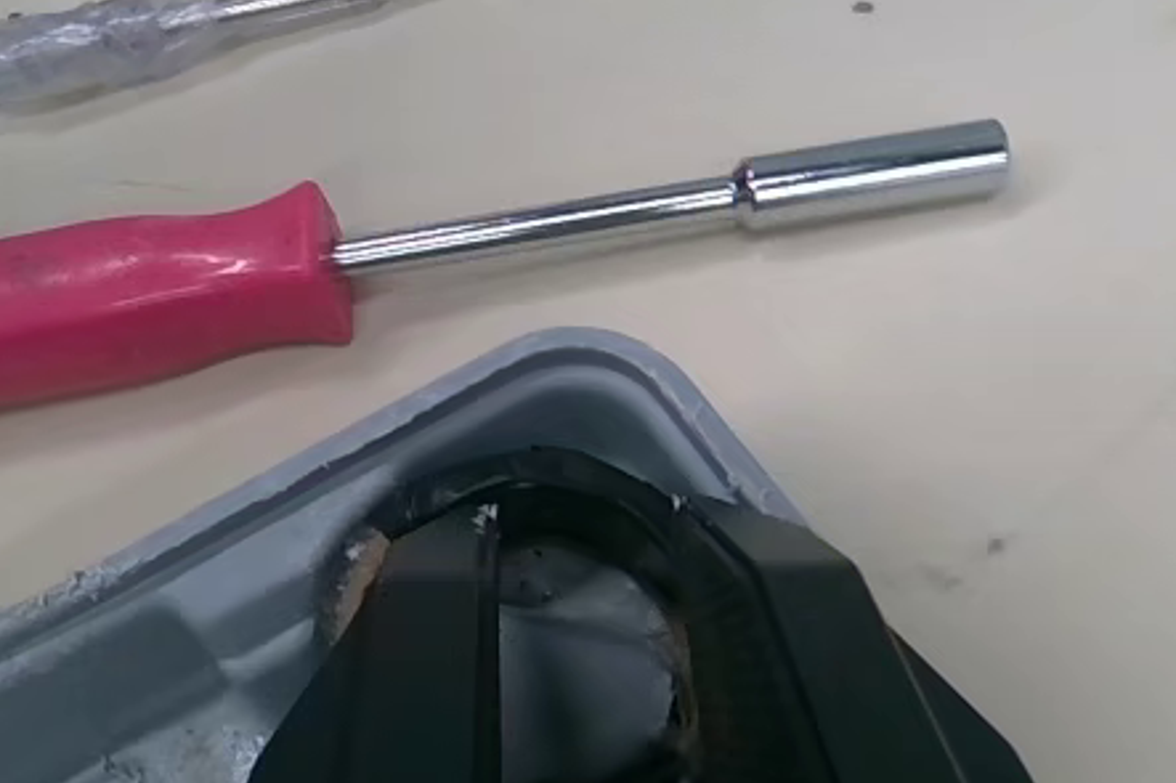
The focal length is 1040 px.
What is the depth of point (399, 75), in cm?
18.4
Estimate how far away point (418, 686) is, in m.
0.070
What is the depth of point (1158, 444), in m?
0.124
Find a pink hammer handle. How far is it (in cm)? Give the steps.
Location: (91, 306)
Endpoints: (29, 235), (58, 397)
Size in pixels = sqrt((58 - 29)^2 + (397 - 235)^2) = 165 px
True size ≈ 2.4 cm
Depth = focal length * true size / size in pixels = 1040 * 2.4 / 165 = 15.1 cm
